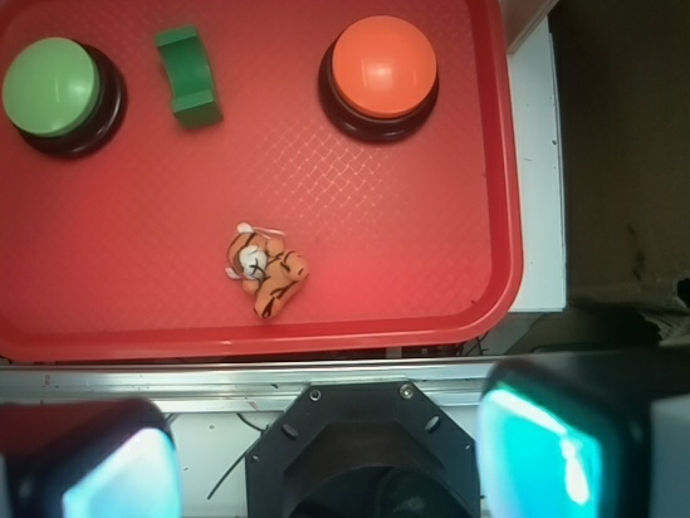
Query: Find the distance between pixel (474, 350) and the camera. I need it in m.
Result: 0.314 m
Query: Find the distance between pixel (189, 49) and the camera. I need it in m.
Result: 0.294 m
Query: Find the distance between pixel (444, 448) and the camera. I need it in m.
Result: 0.261 m
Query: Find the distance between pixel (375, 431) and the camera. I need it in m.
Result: 0.243 m
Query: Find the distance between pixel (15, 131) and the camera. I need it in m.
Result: 0.301 m
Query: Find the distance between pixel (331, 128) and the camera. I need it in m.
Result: 0.317 m
